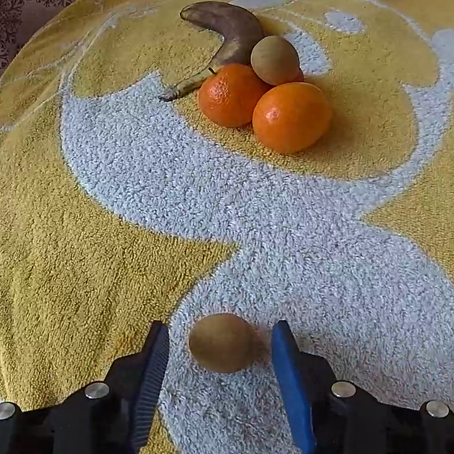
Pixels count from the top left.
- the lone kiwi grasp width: 30 mm
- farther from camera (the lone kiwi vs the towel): the towel
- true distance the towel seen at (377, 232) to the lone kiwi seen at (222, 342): 92 mm
